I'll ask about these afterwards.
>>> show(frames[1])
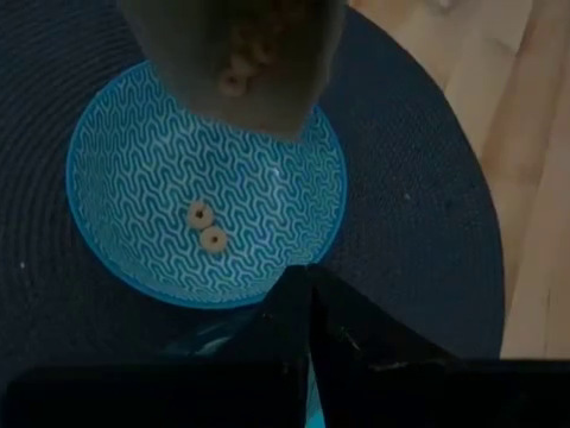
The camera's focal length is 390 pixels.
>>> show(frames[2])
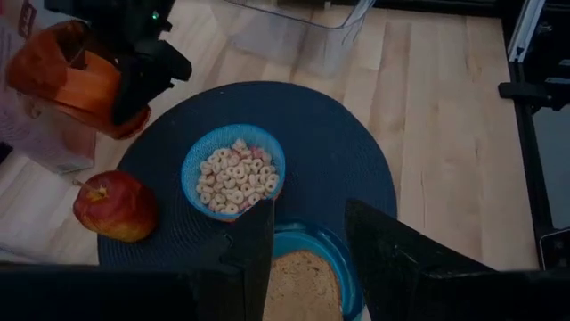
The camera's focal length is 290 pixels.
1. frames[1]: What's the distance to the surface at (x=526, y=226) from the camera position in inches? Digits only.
10.7
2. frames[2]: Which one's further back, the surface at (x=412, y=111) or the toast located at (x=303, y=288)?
surface at (x=412, y=111)
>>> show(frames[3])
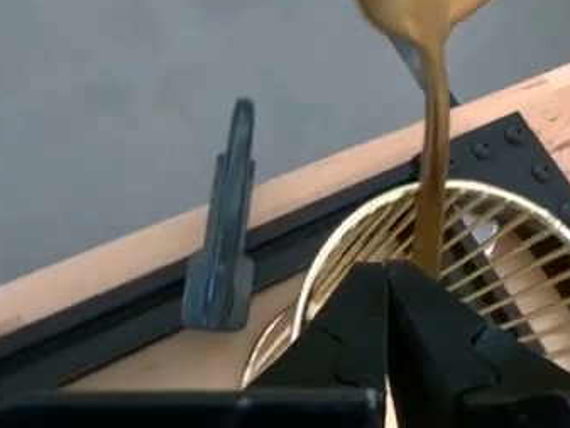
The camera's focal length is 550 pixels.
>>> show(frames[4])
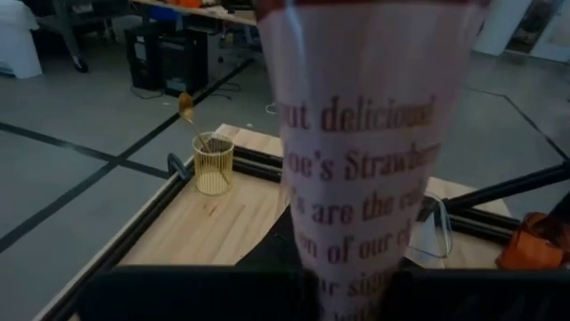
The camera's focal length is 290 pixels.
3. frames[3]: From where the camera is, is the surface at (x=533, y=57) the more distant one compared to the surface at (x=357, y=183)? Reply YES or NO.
YES
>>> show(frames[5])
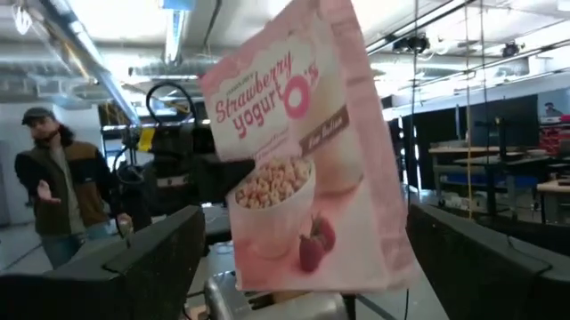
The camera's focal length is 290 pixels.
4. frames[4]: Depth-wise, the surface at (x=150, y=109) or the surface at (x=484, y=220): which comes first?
surface at (x=484, y=220)
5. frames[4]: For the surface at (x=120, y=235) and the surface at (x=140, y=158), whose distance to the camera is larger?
surface at (x=140, y=158)
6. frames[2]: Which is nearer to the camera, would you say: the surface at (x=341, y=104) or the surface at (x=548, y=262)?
surface at (x=548, y=262)
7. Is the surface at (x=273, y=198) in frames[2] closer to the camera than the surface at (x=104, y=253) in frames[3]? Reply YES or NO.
NO
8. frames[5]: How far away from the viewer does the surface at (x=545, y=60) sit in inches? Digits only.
173.8
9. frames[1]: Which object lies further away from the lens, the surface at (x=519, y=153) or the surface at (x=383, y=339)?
surface at (x=519, y=153)
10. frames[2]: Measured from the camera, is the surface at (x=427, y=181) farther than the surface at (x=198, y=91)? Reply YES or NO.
NO
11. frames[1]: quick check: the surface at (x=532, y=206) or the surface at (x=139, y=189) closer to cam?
surface at (x=139, y=189)
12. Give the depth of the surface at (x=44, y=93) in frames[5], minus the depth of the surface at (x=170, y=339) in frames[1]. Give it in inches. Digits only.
170.8
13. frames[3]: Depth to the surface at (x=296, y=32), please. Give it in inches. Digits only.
55.4
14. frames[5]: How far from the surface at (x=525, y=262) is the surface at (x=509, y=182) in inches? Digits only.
162.4
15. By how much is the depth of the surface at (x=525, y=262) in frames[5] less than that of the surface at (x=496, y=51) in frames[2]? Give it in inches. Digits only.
16.3
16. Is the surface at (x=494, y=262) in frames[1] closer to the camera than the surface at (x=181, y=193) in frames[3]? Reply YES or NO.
YES
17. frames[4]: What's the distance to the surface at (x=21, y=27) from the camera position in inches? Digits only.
97.3
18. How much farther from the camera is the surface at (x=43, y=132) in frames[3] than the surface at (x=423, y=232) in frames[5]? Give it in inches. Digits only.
43.2
